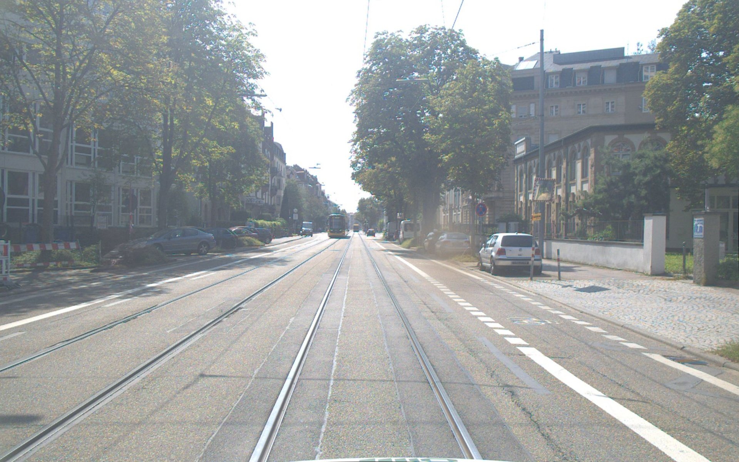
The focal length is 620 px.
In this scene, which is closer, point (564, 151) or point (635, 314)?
point (635, 314)

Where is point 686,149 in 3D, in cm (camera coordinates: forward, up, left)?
(3487, 412, -1746)

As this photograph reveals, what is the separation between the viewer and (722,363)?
8187mm

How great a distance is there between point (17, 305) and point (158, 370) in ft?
22.0

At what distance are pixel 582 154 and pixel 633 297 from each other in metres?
30.4

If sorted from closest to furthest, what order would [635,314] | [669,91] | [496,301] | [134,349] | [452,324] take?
1. [134,349]
2. [452,324]
3. [635,314]
4. [496,301]
5. [669,91]

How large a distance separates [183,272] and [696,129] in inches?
1098

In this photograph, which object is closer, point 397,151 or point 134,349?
point 134,349

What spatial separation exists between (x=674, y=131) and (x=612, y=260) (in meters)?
12.3

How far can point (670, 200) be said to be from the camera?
122 feet

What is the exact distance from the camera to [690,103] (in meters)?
30.4

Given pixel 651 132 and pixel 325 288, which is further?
pixel 651 132

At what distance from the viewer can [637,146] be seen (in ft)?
131

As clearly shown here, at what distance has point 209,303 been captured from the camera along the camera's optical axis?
12298mm

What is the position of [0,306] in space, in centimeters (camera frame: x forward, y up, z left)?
(1170, -142, 705)

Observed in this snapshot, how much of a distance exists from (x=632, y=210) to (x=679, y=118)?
10.2m

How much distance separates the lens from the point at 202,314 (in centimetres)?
1057

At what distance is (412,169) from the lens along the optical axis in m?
49.4

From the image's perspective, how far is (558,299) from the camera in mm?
14849

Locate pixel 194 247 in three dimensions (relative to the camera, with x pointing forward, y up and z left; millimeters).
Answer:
(33017, -1026, 9645)

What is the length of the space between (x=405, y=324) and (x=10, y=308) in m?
7.32

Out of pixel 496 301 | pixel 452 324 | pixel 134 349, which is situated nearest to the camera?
pixel 134 349

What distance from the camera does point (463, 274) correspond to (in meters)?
21.2
